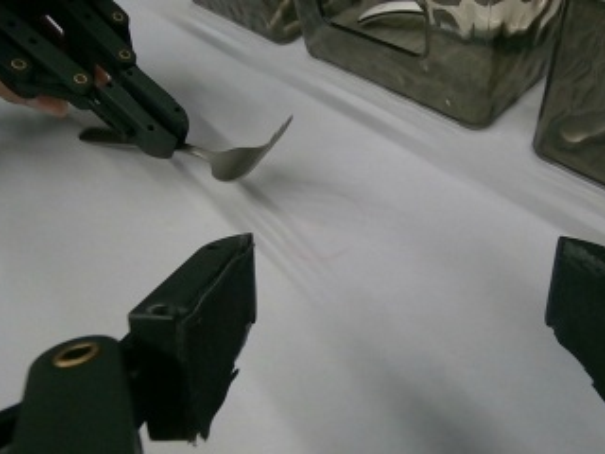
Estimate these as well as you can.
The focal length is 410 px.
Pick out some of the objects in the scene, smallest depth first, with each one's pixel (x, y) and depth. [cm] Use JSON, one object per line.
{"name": "clear gray plastic bin", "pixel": [466, 61], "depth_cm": 19.0}
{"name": "metal utensil", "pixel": [229, 165], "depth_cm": 20.7}

